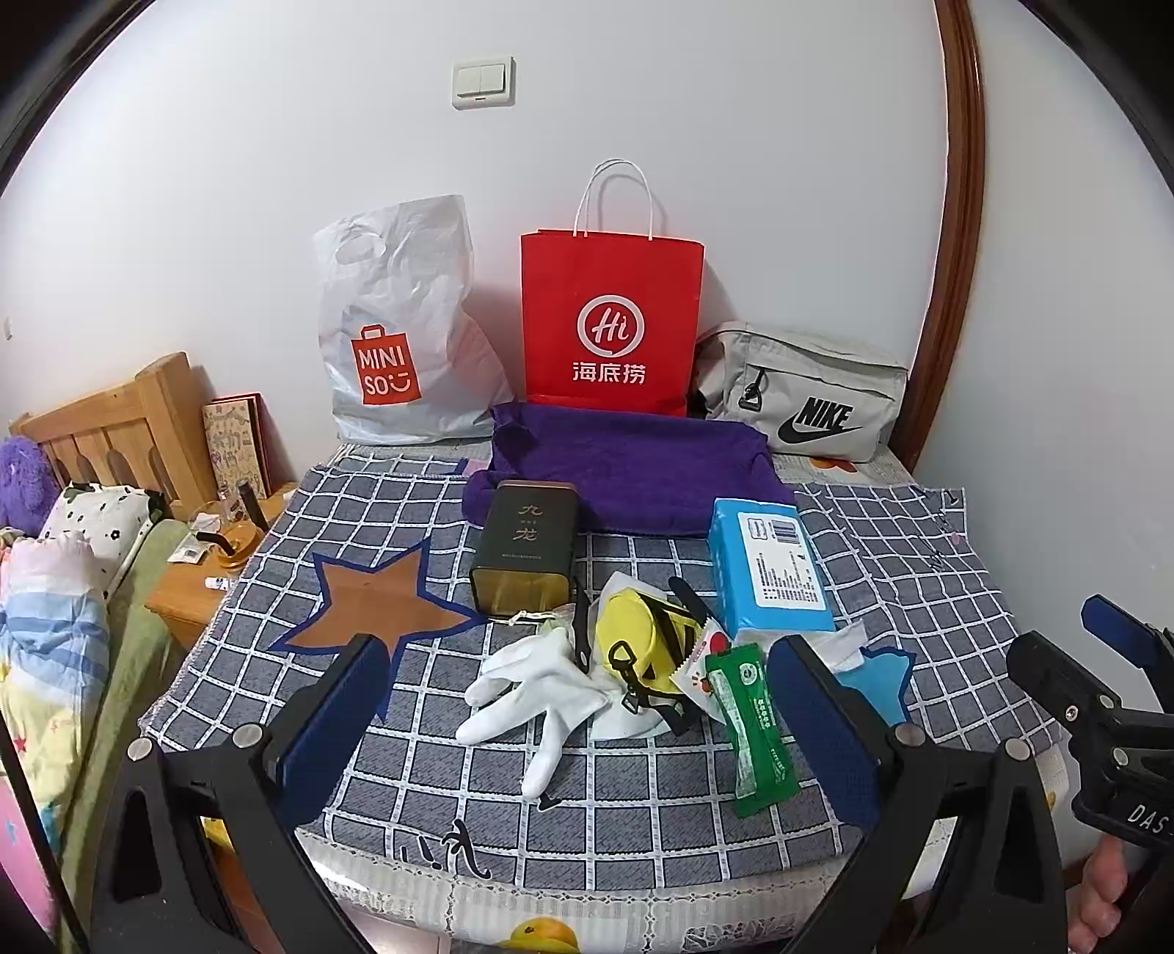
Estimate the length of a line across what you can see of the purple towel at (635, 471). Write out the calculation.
Actual size ≈ 34.1 cm
Opposite edges: (491, 463), (778, 479)
Size in pixels = √((778 - 491)² + (479 - 463)²) = 287 px
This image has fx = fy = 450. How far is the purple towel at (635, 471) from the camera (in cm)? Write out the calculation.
Distance from the camera = focal length · actual size / size in pixels = 450 · 34.1 / 287 = 53.5 cm
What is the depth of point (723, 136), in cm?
46.4
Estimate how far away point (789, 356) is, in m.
0.558
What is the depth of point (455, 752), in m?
0.279
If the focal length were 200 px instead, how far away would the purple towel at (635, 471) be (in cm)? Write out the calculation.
Distance from the camera = focal length · actual size / size in pixels = 200 · 34.1 / 287 = 23.8 cm
